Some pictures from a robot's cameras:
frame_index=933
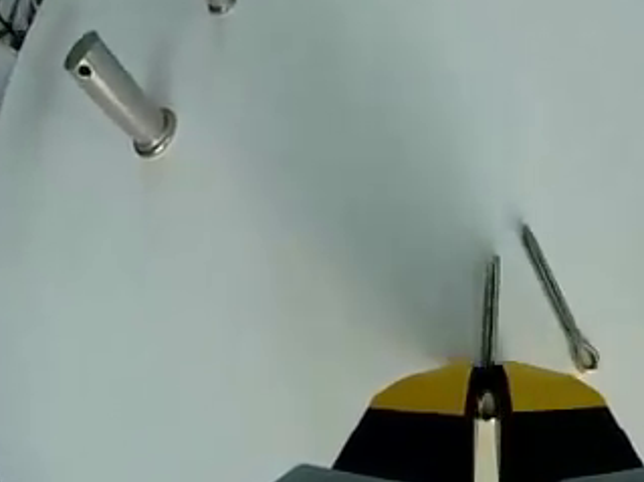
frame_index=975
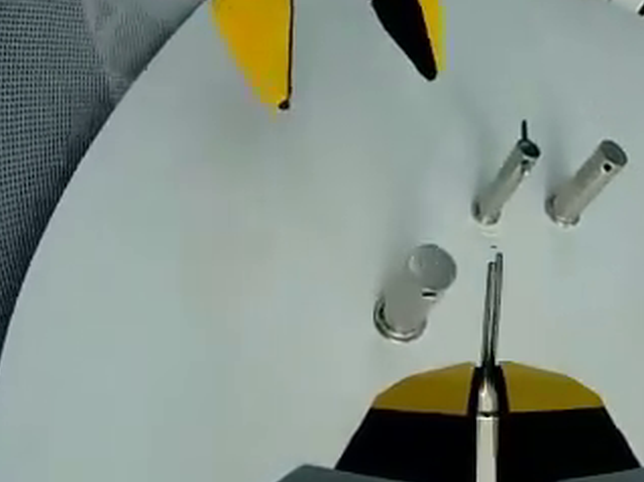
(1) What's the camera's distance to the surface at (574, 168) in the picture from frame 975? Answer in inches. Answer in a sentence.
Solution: From the lens, the surface at (574, 168) in the picture from frame 975 is about 10.7 inches away.
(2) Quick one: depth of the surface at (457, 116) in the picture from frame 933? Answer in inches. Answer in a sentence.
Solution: The z-distance from the camera to the surface at (457, 116) in the picture from frame 933 is 6.0 inches.
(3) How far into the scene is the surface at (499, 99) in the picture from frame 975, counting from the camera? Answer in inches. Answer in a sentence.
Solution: The z-distance from the camera to the surface at (499, 99) in the picture from frame 975 is 11.8 inches.
